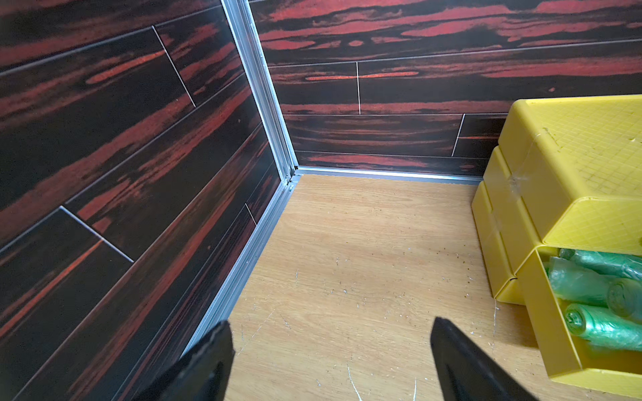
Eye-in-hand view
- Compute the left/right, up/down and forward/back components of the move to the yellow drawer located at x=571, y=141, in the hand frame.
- 11 inches right, 1 inch up and 8 inches forward
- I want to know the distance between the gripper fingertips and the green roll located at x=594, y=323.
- 13 inches
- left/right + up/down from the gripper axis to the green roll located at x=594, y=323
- 11 inches right, 5 inches down
